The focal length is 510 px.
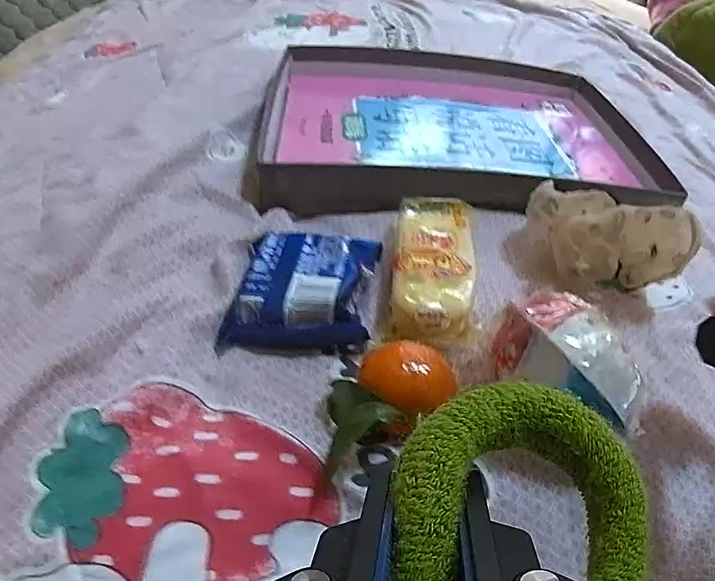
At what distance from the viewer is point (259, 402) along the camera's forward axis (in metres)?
0.21

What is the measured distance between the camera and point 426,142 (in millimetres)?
378

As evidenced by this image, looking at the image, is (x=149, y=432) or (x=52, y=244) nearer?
(x=149, y=432)

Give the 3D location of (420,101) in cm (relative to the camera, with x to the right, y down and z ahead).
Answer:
(5.2, -17.2, 43.4)

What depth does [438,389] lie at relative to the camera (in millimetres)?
188

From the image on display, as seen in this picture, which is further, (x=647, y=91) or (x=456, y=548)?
(x=647, y=91)

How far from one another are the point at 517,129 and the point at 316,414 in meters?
0.33

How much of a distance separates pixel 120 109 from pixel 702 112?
690 millimetres

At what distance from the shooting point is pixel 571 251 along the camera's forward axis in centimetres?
23.8

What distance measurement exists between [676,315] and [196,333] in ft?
0.84

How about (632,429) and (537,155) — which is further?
(537,155)

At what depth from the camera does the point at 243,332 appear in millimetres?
227

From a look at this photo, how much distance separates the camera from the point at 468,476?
0.10m

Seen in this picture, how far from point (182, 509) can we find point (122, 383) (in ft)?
0.21

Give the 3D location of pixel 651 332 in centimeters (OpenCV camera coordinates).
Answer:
(15.6, 1.9, 23.7)

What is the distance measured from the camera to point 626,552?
0.10 m

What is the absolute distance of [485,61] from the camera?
465mm
